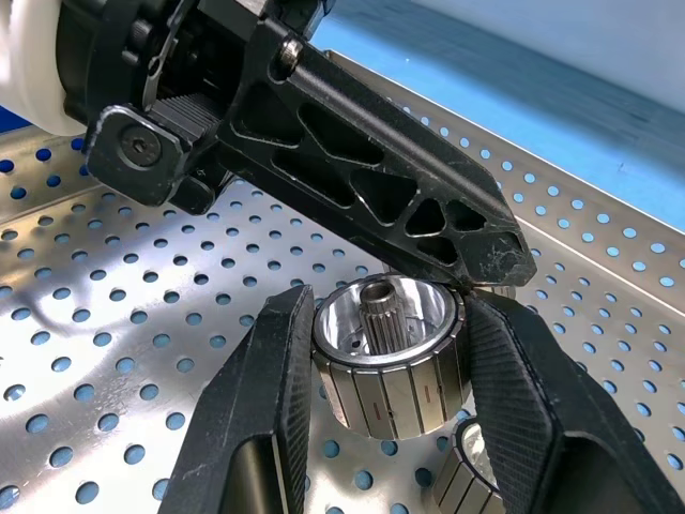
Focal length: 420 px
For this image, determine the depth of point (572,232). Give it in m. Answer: Around 0.242 m.
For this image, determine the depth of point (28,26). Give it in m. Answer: Around 0.067 m.
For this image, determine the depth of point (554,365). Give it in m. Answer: Around 0.065 m.
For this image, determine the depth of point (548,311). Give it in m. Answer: Around 0.204 m.
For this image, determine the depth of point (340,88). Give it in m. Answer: Around 0.072 m.
